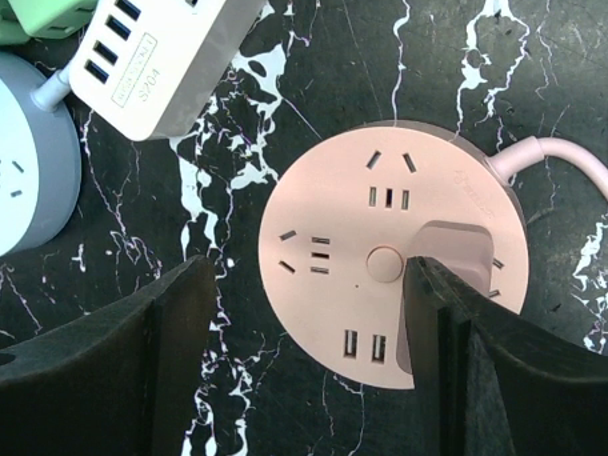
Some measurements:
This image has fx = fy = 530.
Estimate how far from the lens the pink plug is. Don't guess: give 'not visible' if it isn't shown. 17.1 cm
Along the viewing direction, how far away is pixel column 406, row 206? 19.7 cm
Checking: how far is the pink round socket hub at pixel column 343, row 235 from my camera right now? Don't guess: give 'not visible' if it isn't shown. 20.8 cm
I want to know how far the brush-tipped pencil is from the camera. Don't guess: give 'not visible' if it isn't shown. not visible
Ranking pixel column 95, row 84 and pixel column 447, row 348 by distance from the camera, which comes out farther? pixel column 95, row 84
